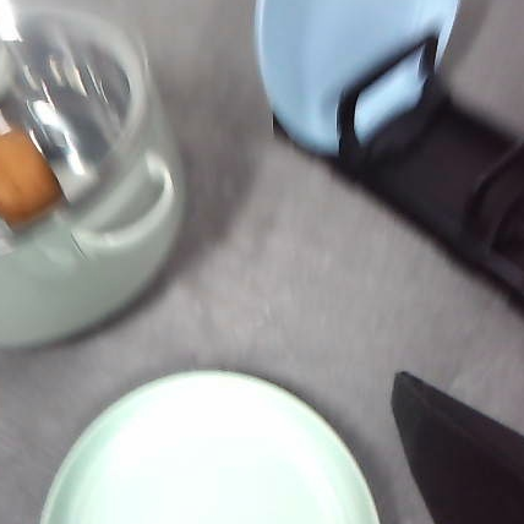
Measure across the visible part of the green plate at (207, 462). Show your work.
Real size ≈ 17.9 cm
Edge pixels: (64, 463), (355, 463)
Size in the image = 355 - 64 = 291 px
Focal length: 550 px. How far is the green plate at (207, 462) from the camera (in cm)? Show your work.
Depth = focal length · real size / size in the image = 550 · 17.9 / 291 = 33.8 cm
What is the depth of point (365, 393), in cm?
37.4
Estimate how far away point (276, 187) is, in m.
0.478
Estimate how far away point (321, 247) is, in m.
0.440
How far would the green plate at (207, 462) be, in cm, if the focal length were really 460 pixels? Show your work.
Depth = focal length · real size / size in the image = 460 · 17.9 / 291 = 28.3 cm
